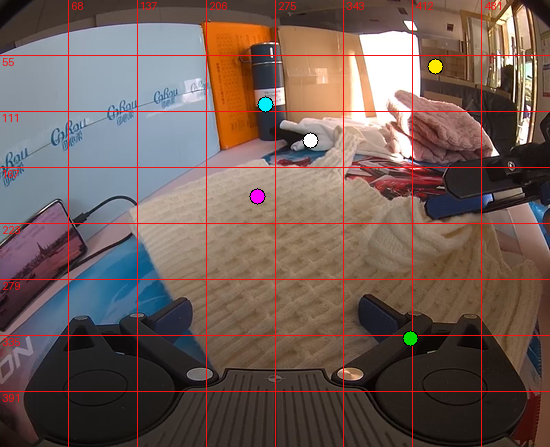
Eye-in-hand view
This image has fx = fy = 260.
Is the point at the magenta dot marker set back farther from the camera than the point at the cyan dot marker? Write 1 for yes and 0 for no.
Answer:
0
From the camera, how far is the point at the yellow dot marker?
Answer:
310.6cm
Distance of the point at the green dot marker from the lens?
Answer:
7.3cm
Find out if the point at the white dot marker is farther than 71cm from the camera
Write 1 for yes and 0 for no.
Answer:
0
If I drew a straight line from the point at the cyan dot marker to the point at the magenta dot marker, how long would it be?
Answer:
33.0cm
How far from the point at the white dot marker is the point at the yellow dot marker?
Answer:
478.5cm
